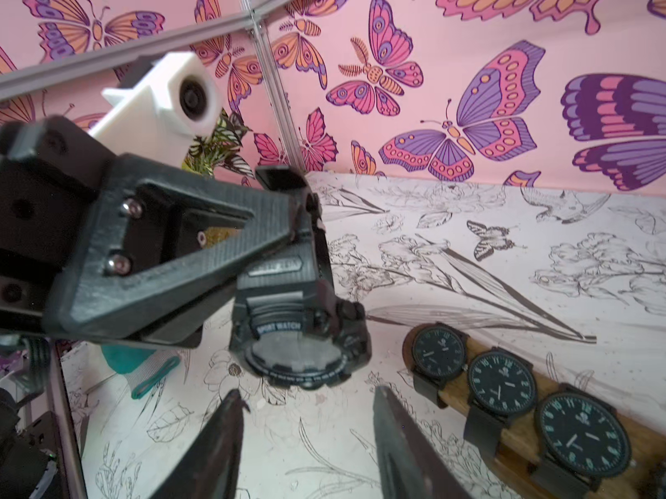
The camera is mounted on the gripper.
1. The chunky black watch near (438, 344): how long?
0.057 metres
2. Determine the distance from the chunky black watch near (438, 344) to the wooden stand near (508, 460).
0.084 metres
